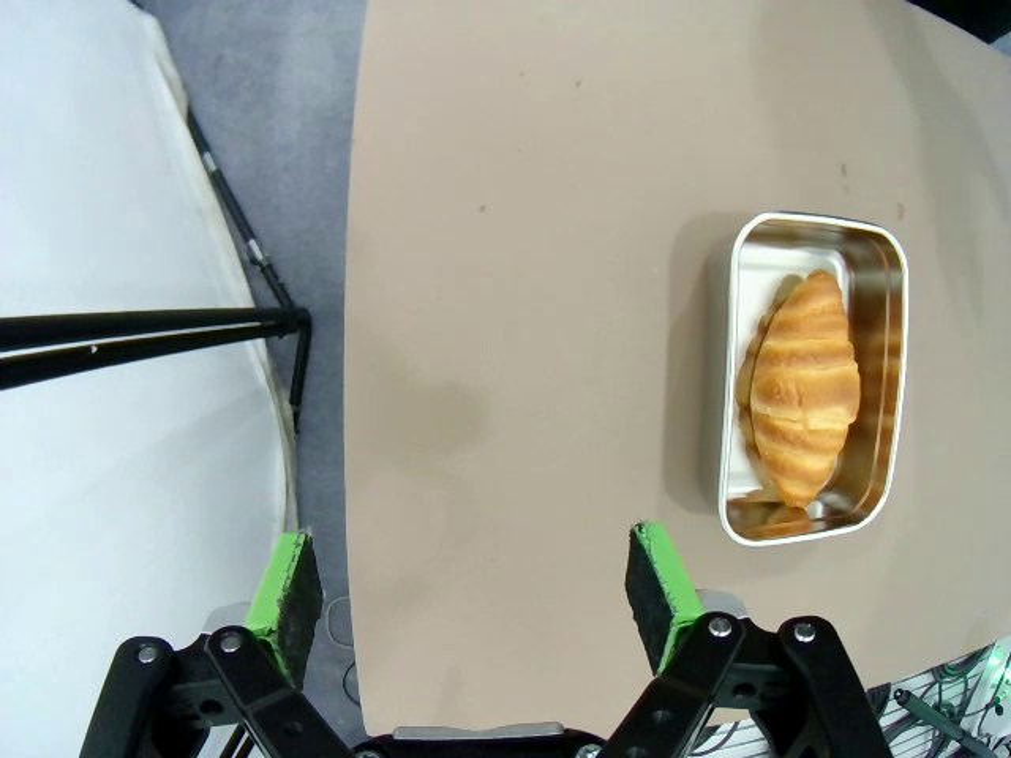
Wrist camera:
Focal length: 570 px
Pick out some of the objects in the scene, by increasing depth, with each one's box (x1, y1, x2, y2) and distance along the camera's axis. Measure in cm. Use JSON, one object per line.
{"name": "black metal stand", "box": [81, 613, 891, 758], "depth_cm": 7.1}
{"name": "golden brown croissant", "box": [742, 272, 859, 508], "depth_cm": 29.3}
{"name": "black metal stand", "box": [0, 308, 311, 426], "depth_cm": 30.0}
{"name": "rectangular metal tray", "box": [706, 213, 907, 546], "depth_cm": 30.1}
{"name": "white fabric backdrop", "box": [0, 0, 294, 756], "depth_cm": 70.7}
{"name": "black metal stand", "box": [186, 111, 295, 308], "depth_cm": 107.8}

